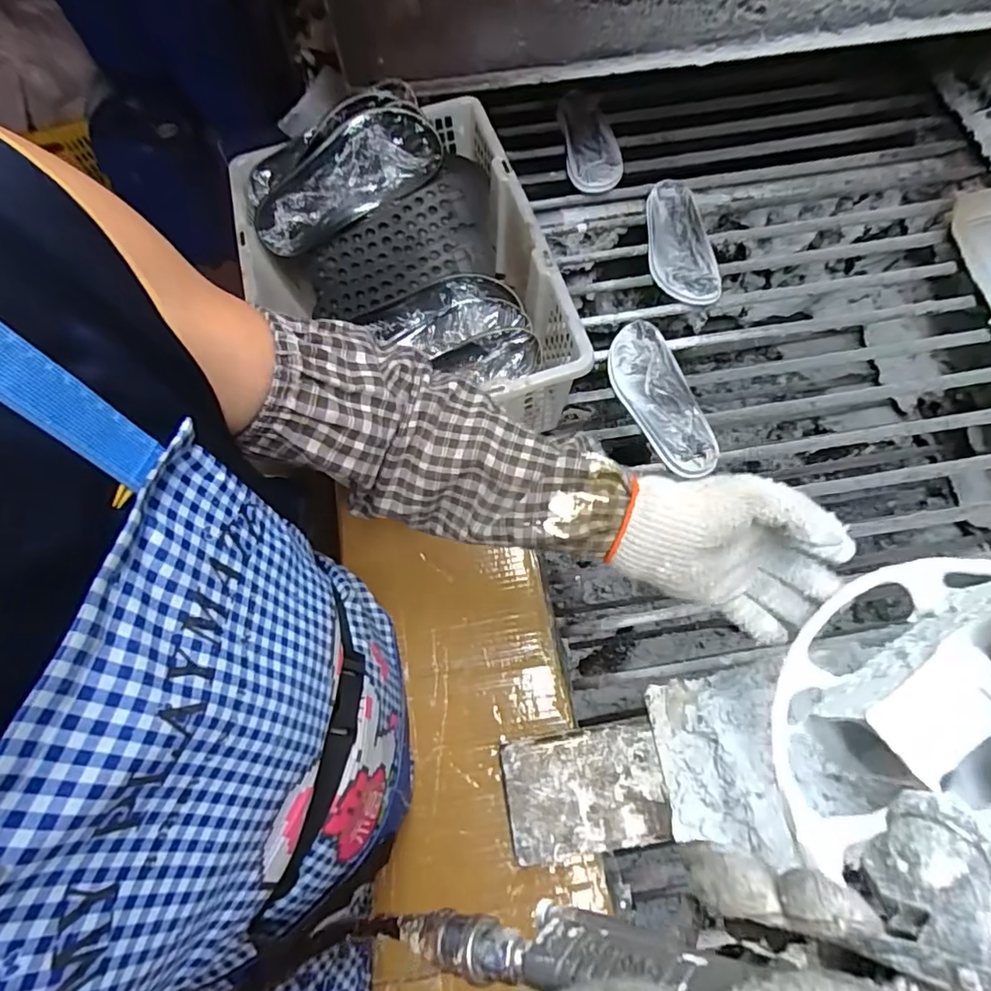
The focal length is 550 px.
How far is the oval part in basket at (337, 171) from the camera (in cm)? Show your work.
Opposite edges: (254, 227), (432, 125)
True size ≈ 25.7 cm
Size in pixels = sqrt((432 - 254)^2 + (227 - 125)^2) = 205 px
Depth = focal length * true size / size in pixels = 550 * 25.7 / 205 = 69.0 cm
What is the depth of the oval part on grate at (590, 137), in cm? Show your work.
Opposite edges: (581, 92), (598, 194)
True size ≈ 19.0 cm
Size in pixels = sqrt((598 - 581)^2 + (194 - 92)^2) = 103 px
Depth = focal length * true size / size in pixels = 550 * 19.0 / 103 = 101.5 cm
